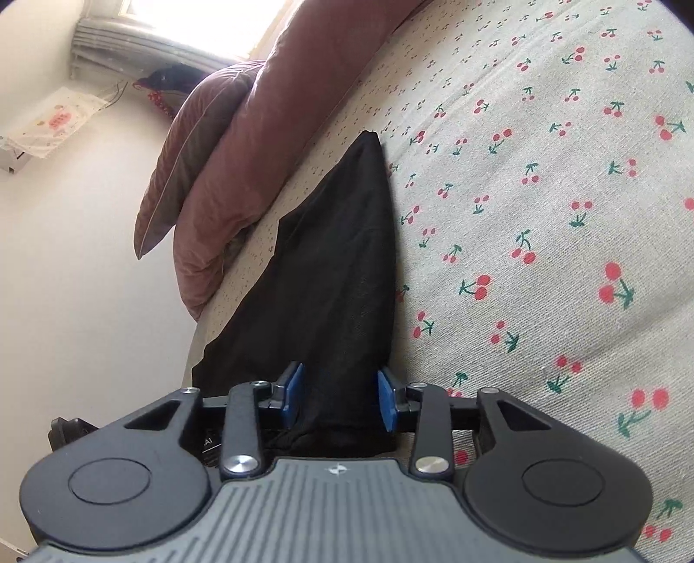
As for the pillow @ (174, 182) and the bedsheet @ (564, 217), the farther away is the pillow.
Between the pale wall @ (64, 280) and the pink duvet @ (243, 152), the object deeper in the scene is the pale wall.
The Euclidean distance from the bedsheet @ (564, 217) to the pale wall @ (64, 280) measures 168 cm.
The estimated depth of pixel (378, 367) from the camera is 15 cm.
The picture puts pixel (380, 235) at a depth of 21 cm.
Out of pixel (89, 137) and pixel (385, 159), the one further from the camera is pixel (89, 137).
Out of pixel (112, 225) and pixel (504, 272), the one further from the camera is pixel (112, 225).
